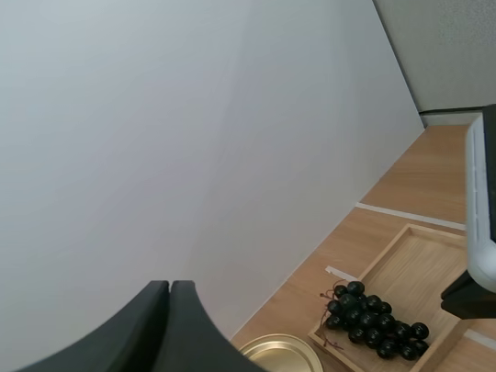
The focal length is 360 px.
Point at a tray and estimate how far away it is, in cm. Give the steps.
Position in the image: (424, 259)
Edges: (365, 271), (455, 343)
Apparent span = sqrt((455 - 365)^2 + (343 - 271)^2) = 115 px
Physical span: about 16.4 cm
Depth = focal length * physical span / apparent span = 360 * 16.4 / 115 = 51.3 cm
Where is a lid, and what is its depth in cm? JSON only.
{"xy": [286, 355], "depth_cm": 51.1}
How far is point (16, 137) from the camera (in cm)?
47.1
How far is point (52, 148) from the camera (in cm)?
49.2
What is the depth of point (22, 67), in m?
0.458
